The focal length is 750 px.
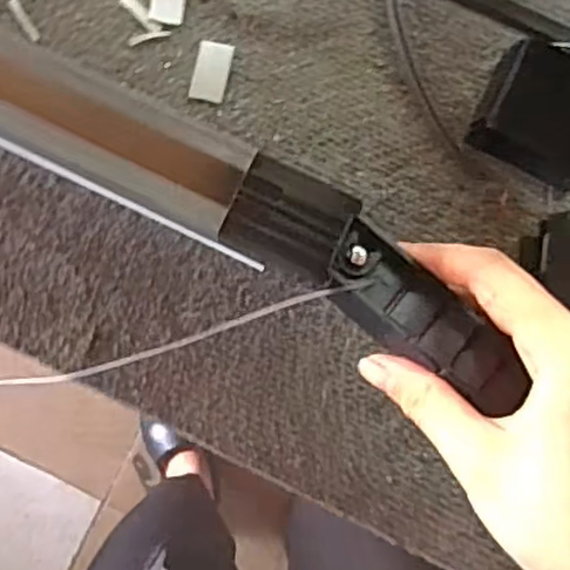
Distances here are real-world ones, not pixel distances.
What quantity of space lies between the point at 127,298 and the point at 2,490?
1045 mm

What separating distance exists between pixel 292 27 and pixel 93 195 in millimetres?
132

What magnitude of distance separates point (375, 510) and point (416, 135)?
18.2 cm

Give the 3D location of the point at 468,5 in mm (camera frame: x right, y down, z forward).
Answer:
(95, -145, 383)

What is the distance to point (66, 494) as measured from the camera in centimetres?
127.9

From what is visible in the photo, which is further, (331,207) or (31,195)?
(31,195)

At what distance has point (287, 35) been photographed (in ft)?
1.22

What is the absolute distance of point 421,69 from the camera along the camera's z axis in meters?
0.38

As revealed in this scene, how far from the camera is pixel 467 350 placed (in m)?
0.31

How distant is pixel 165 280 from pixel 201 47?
0.12 metres

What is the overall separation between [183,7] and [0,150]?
117 millimetres

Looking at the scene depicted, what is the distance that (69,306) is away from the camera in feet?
1.17

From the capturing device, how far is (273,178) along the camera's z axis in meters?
0.28

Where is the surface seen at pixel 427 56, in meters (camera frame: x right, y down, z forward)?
(0.073, -0.117, 0.379)

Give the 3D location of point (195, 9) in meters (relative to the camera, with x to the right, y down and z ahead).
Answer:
(-0.046, -0.140, 0.366)

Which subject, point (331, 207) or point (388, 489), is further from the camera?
point (388, 489)

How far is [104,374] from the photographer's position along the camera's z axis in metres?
0.36

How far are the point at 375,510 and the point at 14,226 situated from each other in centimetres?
21.8

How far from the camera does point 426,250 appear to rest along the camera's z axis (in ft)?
0.98

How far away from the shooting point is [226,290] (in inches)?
14.46
